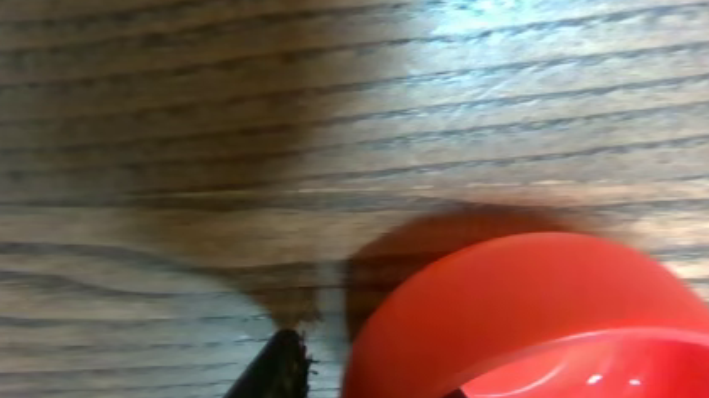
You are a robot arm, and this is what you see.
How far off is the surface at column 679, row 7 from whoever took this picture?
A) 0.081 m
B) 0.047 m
A
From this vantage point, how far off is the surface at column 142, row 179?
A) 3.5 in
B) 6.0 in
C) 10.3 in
A
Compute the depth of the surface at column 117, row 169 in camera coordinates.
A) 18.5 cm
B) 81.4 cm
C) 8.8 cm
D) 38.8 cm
C
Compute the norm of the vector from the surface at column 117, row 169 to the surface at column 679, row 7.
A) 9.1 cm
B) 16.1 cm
A
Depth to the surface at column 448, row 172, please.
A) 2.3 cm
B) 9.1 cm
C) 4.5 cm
B
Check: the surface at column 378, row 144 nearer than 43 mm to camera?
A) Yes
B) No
B
